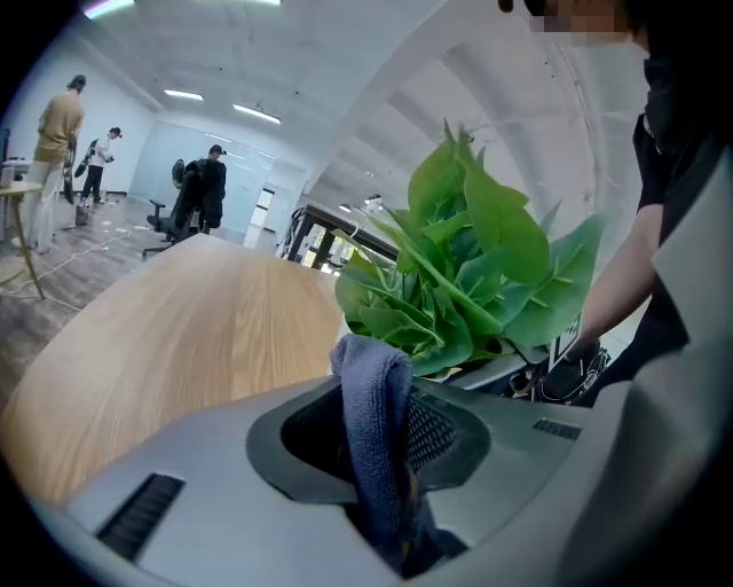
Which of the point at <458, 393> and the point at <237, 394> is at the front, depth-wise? Going with the point at <458, 393>.
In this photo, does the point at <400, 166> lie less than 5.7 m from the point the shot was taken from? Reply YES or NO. YES.
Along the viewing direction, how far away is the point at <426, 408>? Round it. The depth is 0.07 m.
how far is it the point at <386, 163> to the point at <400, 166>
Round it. Just about 0.39 m.
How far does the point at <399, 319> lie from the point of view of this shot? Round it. Somewhere near 0.13 m.
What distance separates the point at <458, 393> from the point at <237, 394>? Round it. 0.18 m or so.
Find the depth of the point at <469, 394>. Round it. 0.07 m, roughly.
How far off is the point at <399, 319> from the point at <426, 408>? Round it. Around 0.07 m, point to point.
